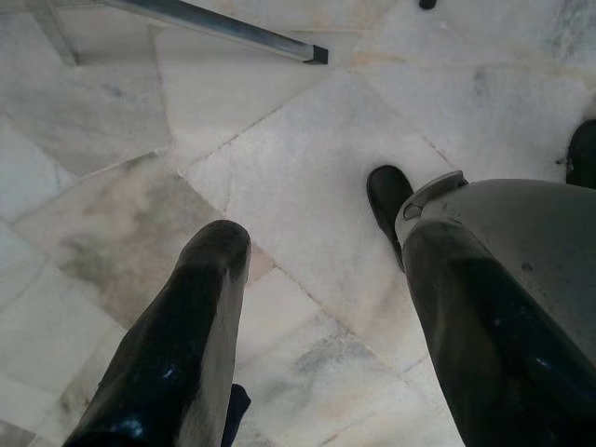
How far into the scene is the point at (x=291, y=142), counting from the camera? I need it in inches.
23.7
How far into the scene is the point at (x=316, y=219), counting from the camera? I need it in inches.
24.5
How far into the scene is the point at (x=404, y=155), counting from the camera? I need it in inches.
23.3
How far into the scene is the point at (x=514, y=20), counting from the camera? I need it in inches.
21.3
